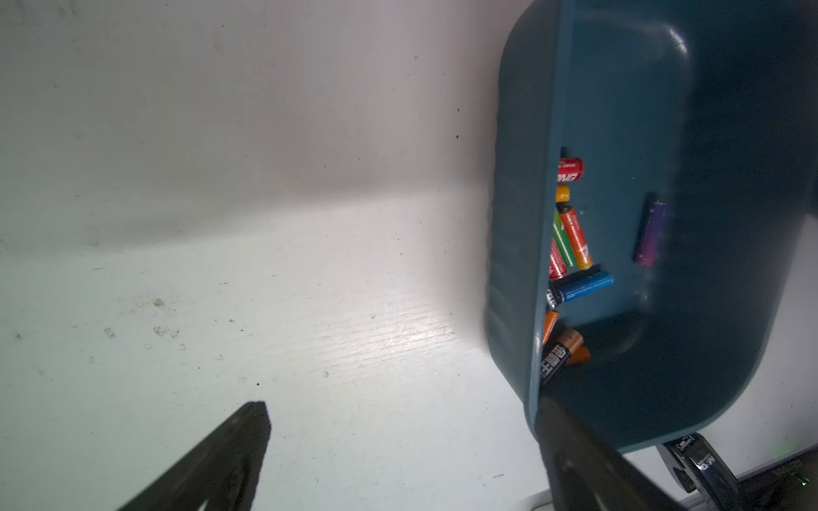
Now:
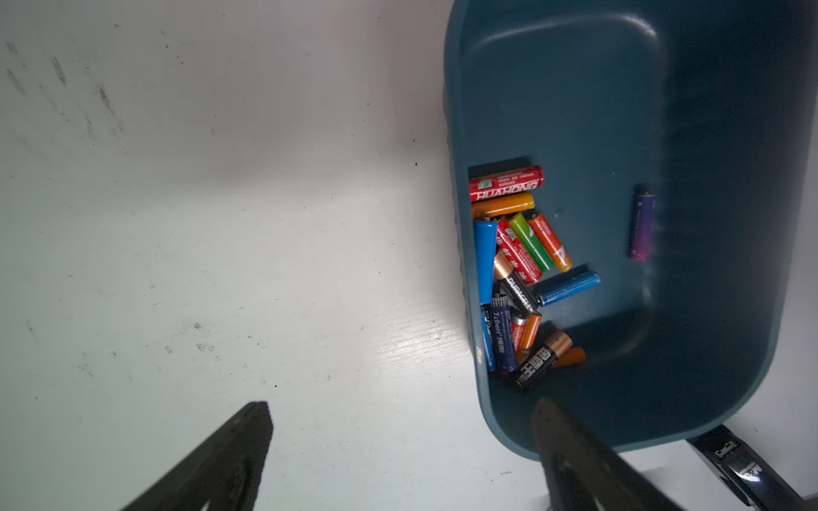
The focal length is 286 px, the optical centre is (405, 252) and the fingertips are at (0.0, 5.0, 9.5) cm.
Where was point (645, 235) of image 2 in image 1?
[653, 241]
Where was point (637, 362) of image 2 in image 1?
[631, 364]
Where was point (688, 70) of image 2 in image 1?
[710, 91]
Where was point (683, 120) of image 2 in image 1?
[697, 137]
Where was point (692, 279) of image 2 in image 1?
[691, 286]
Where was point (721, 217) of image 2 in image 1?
[728, 228]
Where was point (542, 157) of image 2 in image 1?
[579, 151]
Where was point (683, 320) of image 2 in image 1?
[678, 324]
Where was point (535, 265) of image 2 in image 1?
[562, 260]
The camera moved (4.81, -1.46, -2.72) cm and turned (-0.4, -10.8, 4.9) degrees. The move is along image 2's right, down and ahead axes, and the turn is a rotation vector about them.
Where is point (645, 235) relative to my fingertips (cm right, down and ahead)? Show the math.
In image 1: (653, 241)
Lens distortion: small
Corrected for the turn = (653, 241) rotated by (0.4, 10.8, -4.9) degrees = (765, 208)
Disparity in x = 765 - 645 = 120 px
Pixels from centre = 765 - 405 = 360 px
Depth = (focal length · move right - pixels from centre · move ahead) / disparity = (286 · 4.81 - 360 · (-2.72)) / 120 = (1375.66 - (-979.2)) / 120 = 2354.86 / 120 = 19.6 cm
Right of the camera = (x - centre x) · depth / focal length = (645 - 405) · 19.6 / 286 = 16.4 cm
Down from the camera = (y - centre y) · depth / focal length = (235 - 252) · 19.6 / 286 = -1.2 cm
From the fingertips = (right, down, depth) - fingertips = (16.4, -1.2, 19.6) - (0.0, 5.0, 9.5) = (16.4, -6.2, 10.1) cm
Is that point where the fingertips would close? no
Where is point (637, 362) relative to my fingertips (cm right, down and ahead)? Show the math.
In image 1: (631, 364)
Lens distortion: small
Corrected for the turn = (631, 364) rotated by (0.4, 10.8, -4.9) degrees = (746, 358)
Disparity in x = 746 - 637 = 109 px
Pixels from centre = 746 - 405 = 341 px
Depth = (focal length · move right - pixels from centre · move ahead) / disparity = (286 · 4.81 - 341 · (-2.72)) / 109 = (1375.66 - (-927.52)) / 109 = 2303.18 / 109 = 21.1 cm
Right of the camera ≈ 17.1 cm
Down from the camera ≈ 7.7 cm
From the fingertips = (right, down, depth) - fingertips = (17.1, 7.7, 21.1) - (0.0, 5.0, 9.5) = (17.1, 2.7, 11.6) cm
Is that point where the fingertips would close? no
